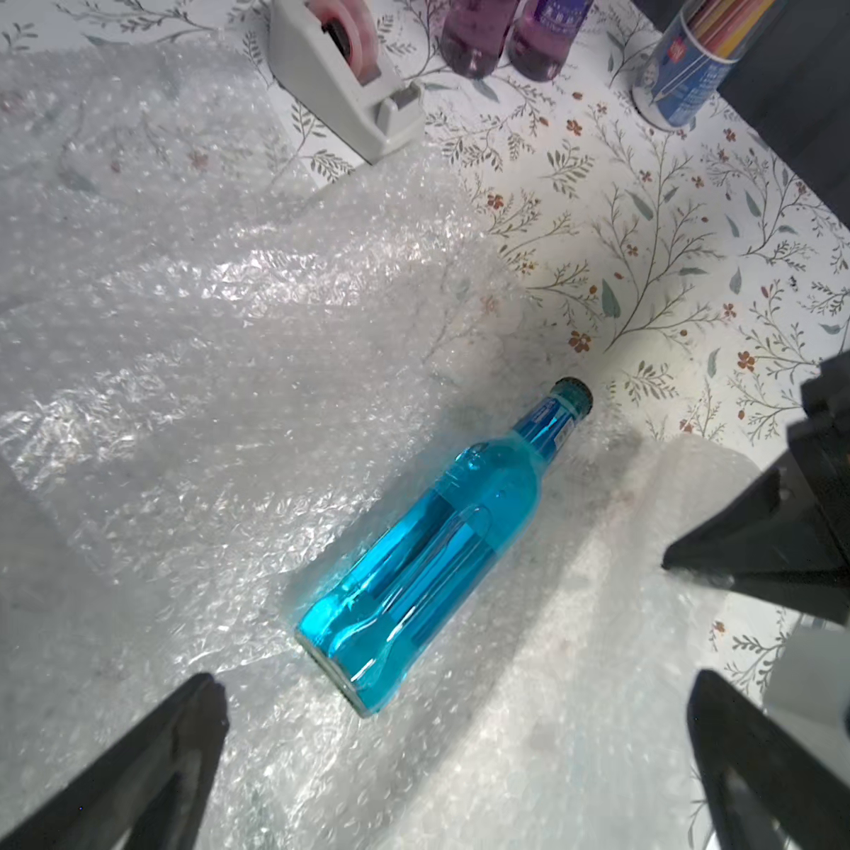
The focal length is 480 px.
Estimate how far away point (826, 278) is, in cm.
47.7
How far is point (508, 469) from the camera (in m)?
0.256
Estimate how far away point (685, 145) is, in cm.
47.4
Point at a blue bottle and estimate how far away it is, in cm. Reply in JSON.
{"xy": [369, 630], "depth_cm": 21.2}
